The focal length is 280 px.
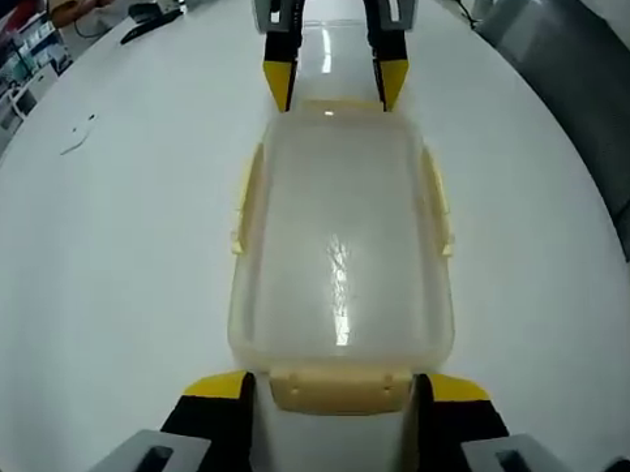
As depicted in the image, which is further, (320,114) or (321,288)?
(320,114)

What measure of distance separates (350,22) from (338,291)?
0.375 m

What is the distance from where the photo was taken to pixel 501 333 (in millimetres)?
120

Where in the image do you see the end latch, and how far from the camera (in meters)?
(339, 394), 0.100 meters

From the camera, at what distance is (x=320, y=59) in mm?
247

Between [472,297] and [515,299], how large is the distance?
0.102 ft

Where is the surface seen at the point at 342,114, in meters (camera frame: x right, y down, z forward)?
(0.019, -0.091, 0.191)

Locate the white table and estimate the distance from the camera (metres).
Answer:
[120, 265], 0.154 metres

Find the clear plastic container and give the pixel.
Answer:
(342, 239)

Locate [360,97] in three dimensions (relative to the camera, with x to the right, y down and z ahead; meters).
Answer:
(0.036, -0.118, 0.210)

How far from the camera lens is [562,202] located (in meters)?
0.155

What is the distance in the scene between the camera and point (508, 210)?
15.4 centimetres

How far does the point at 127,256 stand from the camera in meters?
0.157

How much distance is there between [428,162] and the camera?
16.7cm

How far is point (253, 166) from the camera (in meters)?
0.169

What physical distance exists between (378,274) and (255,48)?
0.302 metres

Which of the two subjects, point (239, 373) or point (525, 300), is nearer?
point (239, 373)

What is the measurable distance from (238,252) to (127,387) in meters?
0.112

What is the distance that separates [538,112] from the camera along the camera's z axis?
8.21 inches

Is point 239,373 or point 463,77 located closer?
point 239,373

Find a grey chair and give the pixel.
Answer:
(629,108)
